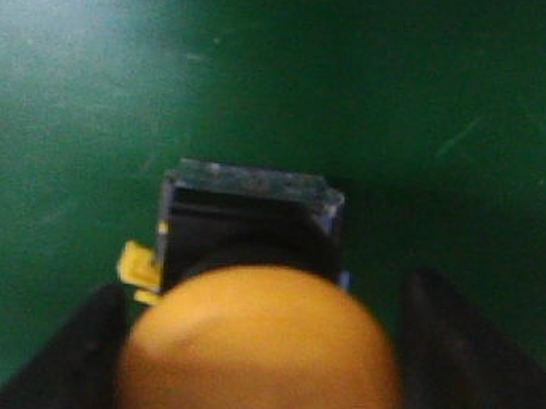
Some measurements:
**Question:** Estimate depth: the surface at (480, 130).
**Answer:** 17.3 cm

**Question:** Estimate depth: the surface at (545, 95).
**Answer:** 17.1 cm

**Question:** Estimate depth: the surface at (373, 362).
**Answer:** 10.4 cm

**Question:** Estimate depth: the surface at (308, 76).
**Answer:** 16.6 cm

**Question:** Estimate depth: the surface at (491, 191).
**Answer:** 17.7 cm

